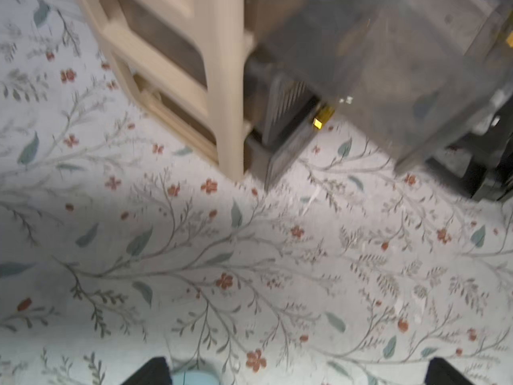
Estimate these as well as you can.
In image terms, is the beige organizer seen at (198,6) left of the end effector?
yes
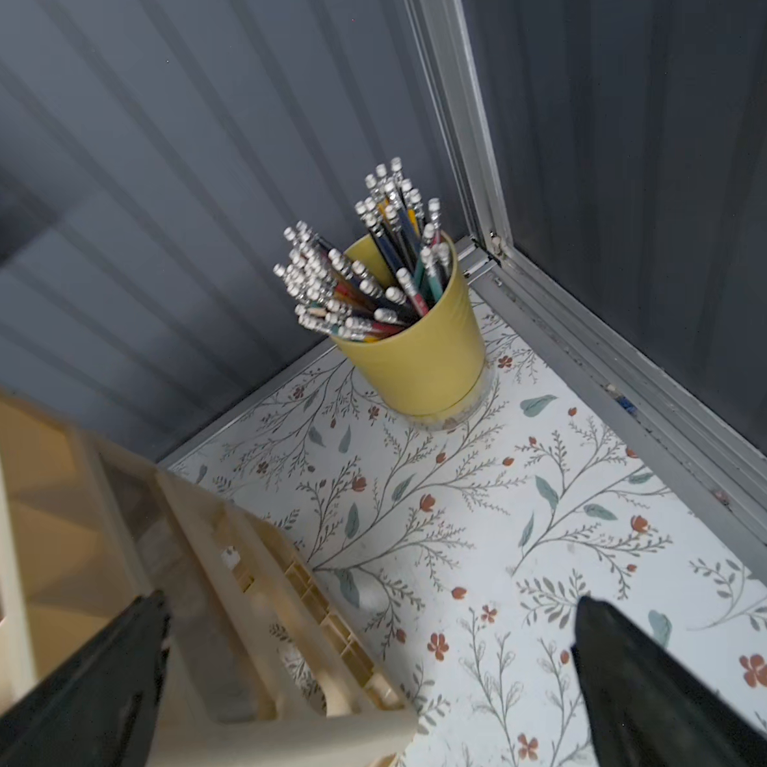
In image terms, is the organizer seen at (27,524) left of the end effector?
yes
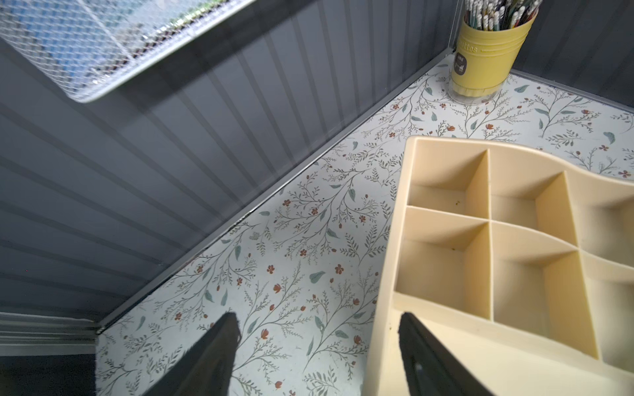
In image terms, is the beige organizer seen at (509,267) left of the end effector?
no
